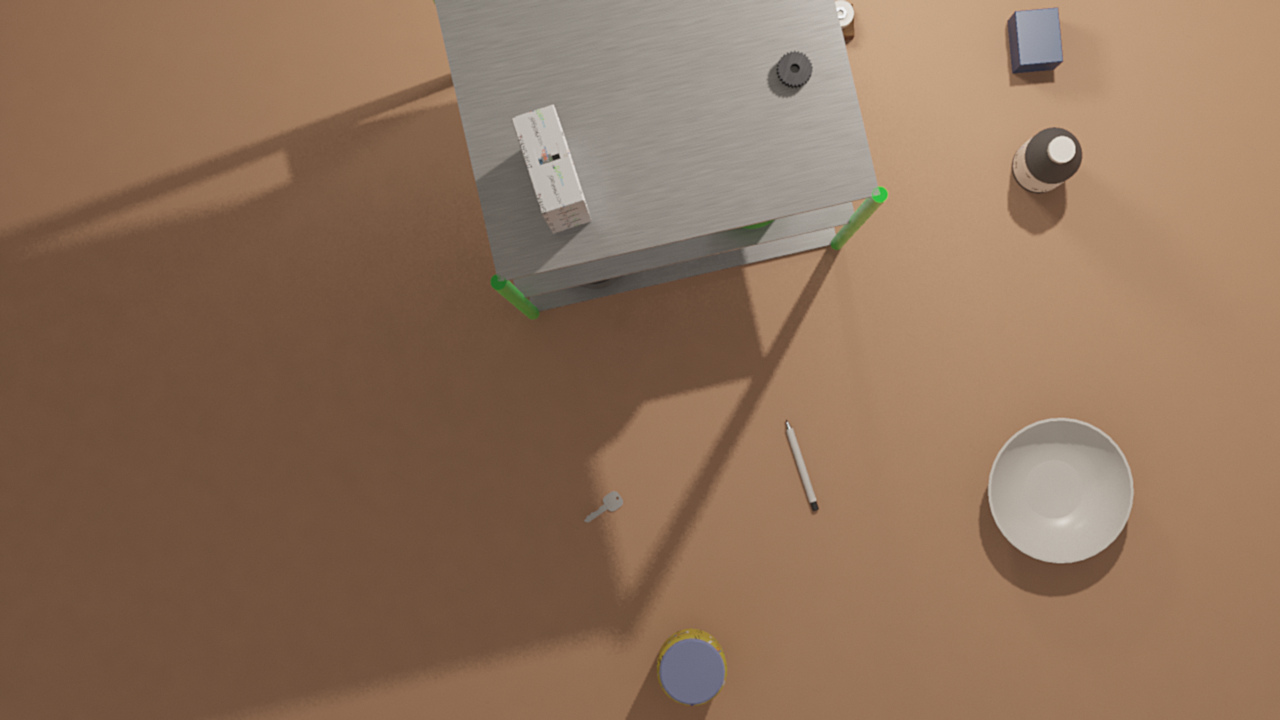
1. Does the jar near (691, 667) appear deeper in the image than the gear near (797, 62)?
yep
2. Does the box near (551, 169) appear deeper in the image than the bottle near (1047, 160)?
nope
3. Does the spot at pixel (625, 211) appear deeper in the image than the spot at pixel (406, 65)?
nope
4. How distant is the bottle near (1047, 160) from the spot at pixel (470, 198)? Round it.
roughly 71 cm
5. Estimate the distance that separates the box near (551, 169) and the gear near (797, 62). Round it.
roughly 33 cm
